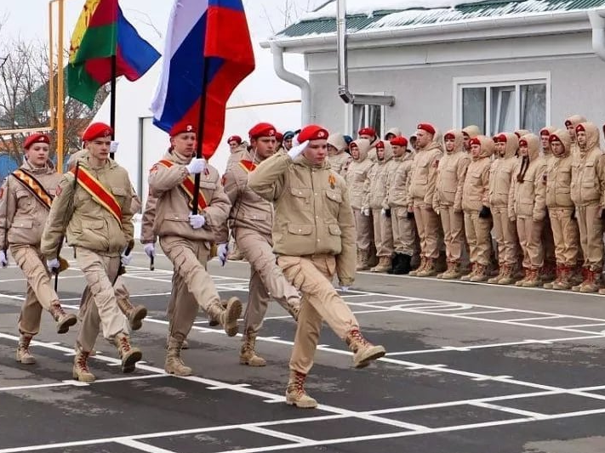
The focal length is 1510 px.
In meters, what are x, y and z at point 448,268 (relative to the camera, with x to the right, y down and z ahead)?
(2.09, 0.61, 21.46)

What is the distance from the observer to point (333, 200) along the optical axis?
10930 millimetres

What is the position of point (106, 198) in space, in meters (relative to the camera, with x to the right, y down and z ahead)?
(-1.56, -0.23, 12.12)

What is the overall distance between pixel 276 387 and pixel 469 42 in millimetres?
12210

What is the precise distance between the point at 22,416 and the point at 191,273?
2312 millimetres

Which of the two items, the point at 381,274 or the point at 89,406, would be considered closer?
the point at 89,406

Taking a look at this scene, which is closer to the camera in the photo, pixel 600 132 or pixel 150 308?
pixel 150 308

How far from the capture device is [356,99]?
2377 cm

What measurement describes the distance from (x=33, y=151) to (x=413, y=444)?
5.19 meters

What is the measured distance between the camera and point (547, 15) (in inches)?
804

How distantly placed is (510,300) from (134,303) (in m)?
4.47

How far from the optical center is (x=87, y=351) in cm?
1182

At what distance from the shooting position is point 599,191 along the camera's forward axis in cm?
1867

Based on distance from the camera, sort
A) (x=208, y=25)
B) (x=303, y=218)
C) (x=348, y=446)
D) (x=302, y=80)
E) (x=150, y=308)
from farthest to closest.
1. (x=302, y=80)
2. (x=150, y=308)
3. (x=208, y=25)
4. (x=303, y=218)
5. (x=348, y=446)

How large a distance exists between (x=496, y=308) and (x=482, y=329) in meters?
2.01

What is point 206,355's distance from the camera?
13.2 meters

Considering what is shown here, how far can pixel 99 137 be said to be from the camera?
40.0 feet

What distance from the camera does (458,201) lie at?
817 inches

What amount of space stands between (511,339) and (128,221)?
13.1 ft

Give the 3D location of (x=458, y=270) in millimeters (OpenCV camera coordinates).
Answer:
(2244, 639, 21676)

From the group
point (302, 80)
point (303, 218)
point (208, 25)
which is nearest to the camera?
point (303, 218)

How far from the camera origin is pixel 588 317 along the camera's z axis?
16.1 m

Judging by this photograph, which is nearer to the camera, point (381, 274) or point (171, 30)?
point (171, 30)
